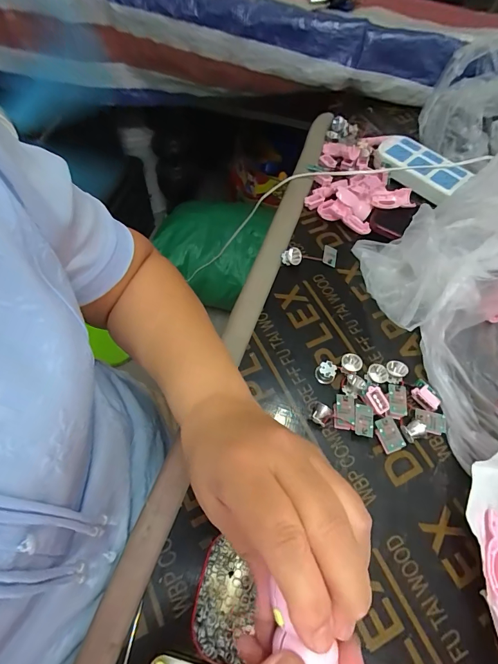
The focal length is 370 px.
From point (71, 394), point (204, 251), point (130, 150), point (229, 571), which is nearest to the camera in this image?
point (71, 394)

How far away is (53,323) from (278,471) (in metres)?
0.161

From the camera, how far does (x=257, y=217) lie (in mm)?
1086

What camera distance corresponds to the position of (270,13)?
0.618 meters

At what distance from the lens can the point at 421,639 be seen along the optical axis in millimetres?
312

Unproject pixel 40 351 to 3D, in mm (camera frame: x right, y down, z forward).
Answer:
(-125, 12, 218)

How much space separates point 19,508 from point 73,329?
0.107 m

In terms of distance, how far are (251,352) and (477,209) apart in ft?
0.979

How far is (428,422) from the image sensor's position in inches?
15.26

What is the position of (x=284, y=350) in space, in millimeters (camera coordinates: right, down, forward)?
(43, 22, 439)

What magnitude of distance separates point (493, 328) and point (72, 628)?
54.9cm

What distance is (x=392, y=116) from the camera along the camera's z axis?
0.689 metres

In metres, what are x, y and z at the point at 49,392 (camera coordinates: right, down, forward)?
(-0.121, 0.036, 0.221)

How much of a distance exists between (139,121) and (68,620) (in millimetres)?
1229

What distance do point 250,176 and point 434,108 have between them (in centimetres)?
65.4

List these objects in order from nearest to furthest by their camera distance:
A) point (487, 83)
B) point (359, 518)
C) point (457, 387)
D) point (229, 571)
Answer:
1. point (359, 518)
2. point (229, 571)
3. point (457, 387)
4. point (487, 83)

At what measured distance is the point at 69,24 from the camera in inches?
27.57

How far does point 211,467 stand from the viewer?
0.200 meters

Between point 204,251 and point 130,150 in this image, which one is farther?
point 130,150

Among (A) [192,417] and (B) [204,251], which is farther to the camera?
(B) [204,251]

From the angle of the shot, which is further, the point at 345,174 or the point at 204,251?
the point at 204,251

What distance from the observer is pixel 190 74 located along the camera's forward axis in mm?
725

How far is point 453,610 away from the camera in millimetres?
324
